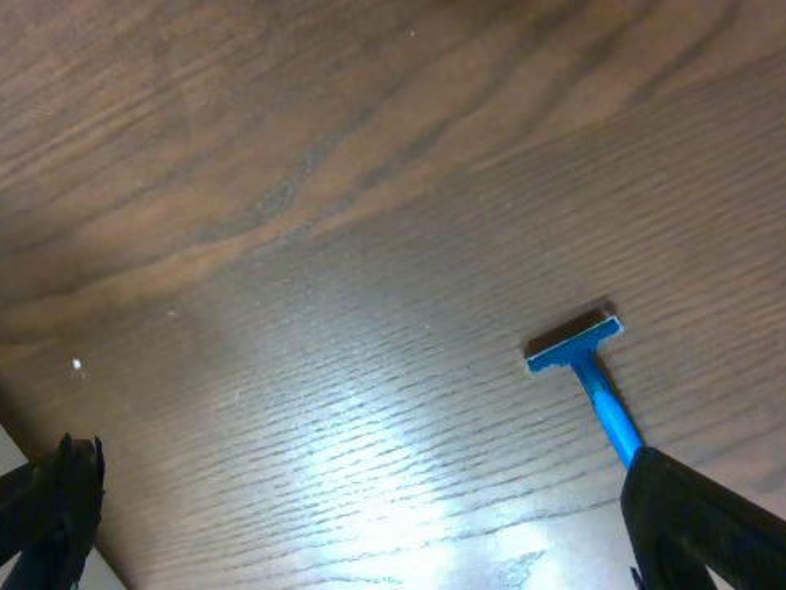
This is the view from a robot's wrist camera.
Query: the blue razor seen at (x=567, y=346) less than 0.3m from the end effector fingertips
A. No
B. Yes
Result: B
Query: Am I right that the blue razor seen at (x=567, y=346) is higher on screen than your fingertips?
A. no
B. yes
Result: B
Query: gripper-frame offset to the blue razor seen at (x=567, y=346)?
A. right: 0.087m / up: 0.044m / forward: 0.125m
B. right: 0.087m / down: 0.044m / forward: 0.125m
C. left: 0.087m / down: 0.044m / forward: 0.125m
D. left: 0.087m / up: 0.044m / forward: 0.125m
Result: B
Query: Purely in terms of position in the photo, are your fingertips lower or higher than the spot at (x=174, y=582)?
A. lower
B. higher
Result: B
